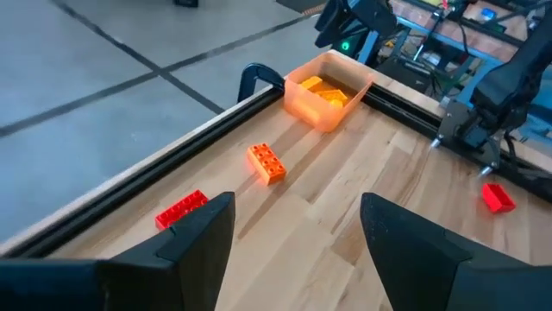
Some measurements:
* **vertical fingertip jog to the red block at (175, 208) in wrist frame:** 11 cm down.
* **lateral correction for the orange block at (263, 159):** 3 cm left.
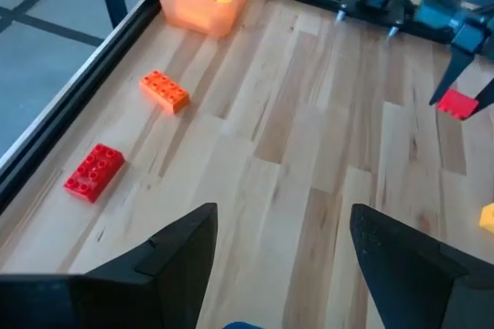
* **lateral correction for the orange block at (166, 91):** 14 cm left.
